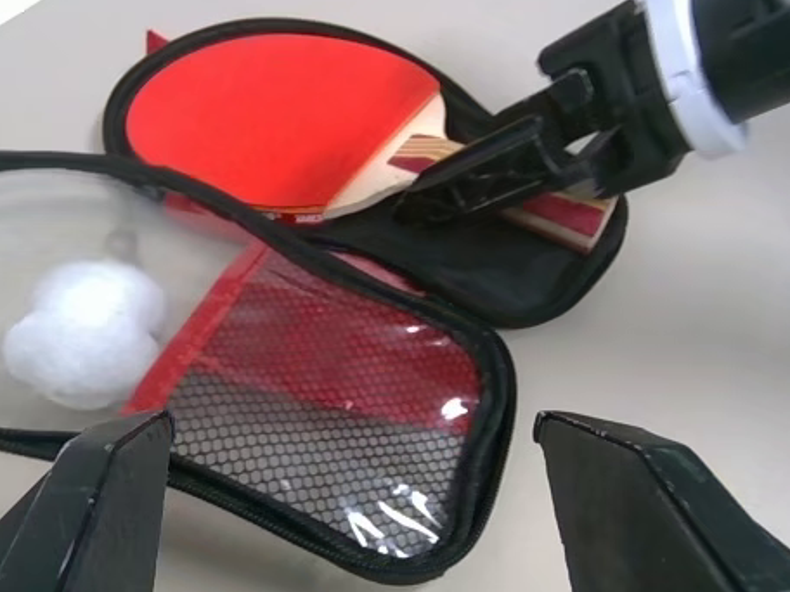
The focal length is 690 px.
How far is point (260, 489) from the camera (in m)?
0.21
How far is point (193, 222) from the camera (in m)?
0.31
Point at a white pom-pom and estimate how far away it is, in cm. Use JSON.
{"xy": [84, 347], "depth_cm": 23.0}
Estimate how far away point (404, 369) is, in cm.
24.9
